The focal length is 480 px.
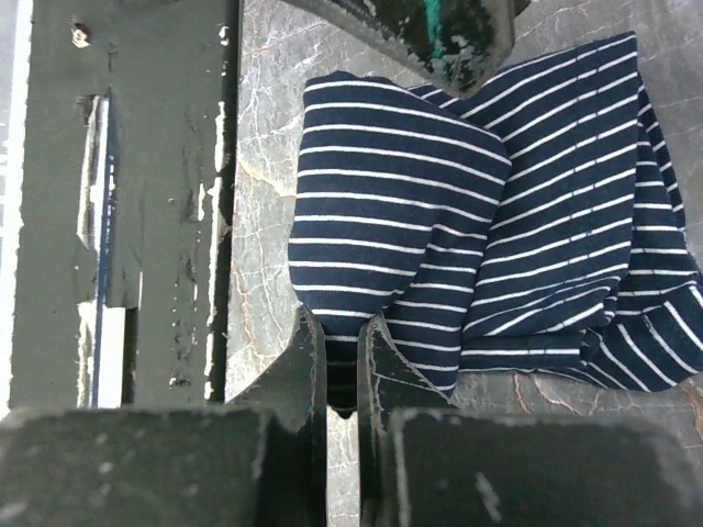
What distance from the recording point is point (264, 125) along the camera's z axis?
197 mm

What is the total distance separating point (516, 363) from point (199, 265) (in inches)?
5.23

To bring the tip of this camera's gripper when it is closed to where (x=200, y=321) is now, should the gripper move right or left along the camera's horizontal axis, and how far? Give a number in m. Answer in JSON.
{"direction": "left", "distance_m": 0.062}

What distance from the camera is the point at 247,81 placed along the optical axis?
0.201 m

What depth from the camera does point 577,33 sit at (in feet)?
0.524

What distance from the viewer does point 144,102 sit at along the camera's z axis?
0.216 meters

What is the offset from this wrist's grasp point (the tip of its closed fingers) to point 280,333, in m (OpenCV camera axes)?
(-0.027, 0.011, 0.040)

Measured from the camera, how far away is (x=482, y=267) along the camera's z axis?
150 mm

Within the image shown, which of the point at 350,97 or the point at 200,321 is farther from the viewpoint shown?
the point at 200,321

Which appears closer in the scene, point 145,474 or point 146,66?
point 145,474

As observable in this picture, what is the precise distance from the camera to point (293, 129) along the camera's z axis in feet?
0.631

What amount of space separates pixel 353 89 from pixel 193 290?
0.114 metres

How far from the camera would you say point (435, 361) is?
0.143 metres

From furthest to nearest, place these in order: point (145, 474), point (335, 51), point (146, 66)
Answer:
point (146, 66) > point (335, 51) > point (145, 474)

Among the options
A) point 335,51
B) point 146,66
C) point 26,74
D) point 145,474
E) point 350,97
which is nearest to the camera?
point 145,474

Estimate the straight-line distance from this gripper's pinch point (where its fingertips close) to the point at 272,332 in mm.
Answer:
52

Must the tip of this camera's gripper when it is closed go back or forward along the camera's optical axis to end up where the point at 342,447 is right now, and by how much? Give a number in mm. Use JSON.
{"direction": "back", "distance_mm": 65}

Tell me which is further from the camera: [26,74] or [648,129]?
[26,74]

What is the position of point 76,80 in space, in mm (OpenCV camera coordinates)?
(-132, -88, 227)

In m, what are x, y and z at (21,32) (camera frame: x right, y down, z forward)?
(-0.169, -0.119, 0.242)

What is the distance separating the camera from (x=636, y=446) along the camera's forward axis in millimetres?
33

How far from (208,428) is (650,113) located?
16.0 centimetres

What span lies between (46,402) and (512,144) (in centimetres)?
23.2

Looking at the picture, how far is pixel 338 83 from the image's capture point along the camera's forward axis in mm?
136

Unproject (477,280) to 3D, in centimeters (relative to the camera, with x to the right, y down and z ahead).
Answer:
(4.0, 0.5, 14.9)

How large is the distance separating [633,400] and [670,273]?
4.2cm
